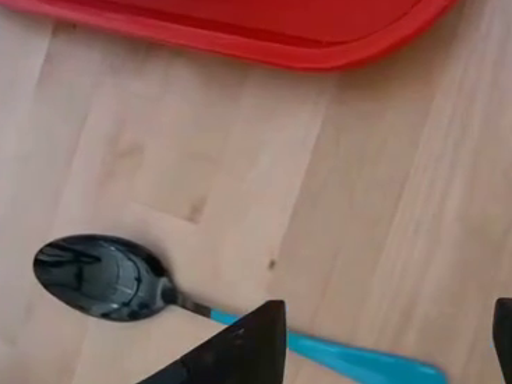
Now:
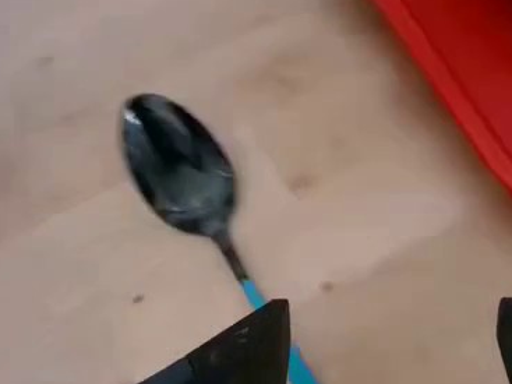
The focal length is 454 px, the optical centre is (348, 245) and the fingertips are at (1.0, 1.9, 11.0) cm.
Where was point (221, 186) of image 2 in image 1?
[142, 264]
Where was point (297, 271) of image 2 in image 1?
[243, 274]
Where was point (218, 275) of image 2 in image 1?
[195, 324]
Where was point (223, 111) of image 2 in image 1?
[108, 211]
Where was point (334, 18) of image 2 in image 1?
[121, 75]
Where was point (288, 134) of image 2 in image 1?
[160, 185]
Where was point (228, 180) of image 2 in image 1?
[144, 258]
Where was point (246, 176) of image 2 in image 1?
[158, 241]
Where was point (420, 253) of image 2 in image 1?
[315, 179]
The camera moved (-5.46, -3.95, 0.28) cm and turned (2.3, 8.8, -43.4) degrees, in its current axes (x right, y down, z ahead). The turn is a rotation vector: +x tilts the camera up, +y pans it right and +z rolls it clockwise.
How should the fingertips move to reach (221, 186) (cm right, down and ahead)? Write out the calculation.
Match in image 1: (142, 264)
Lens distortion: small
With the camera's turn undone = (142, 264) rotated by (-2.3, -8.8, 43.4) degrees = (100, 98)
Parallax in x = 100 - 221 = -121 px
Pixels from centre = 100 - 348 = -248 px
Depth = (focal length * move right - pixels from centre * move ahead) / parallax = (454 * (-5.46) - (-248) * 0.28) / (-121) = (-2478.84 - (-69.44)) / (-121) = -2409.4 / (-121) = 19.9 cm
Right of the camera = (x - centre x) * depth / focal length = (221 - 348) * 19.9 / 454 = -5.6 cm
Down from the camera = (y - centre y) * depth / focal length = (186 - 245) * 19.9 / 454 = -2.6 cm
Offset = (right, down, depth) - fingertips = (-5.6, -2.6, 19.9) - (1.0, 1.9, 11.0) = (-6.6, -4.5, 8.9) cm
Between the fingers? no
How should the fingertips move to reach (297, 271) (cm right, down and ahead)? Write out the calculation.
Match in image 1: (243, 274)
Lens distortion: small
With the camera's turn undone = (243, 274) rotated by (-2.3, -8.8, 43.4) degrees = (176, 182)
Parallax in x = 176 - 297 = -121 px
Pixels from centre = 176 - 348 = -172 px
Depth = (focal length * move right - pixels from centre * move ahead) / parallax = (454 * (-5.46) - (-172) * 0.28) / (-121) = (-2478.84 - (-48.16)) / (-121) = -2430.68 / (-121) = 20.1 cm
Right of the camera = (x - centre x) * depth / focal length = (297 - 348) * 20.1 / 454 = -2.3 cm
Down from the camera = (y - centre y) * depth / focal length = (271 - 245) * 20.1 / 454 = 1.2 cm
Offset = (right, down, depth) - fingertips = (-2.3, 1.2, 20.1) - (1.0, 1.9, 11.0) = (-3.3, -0.7, 9.1) cm
Between the fingers? no
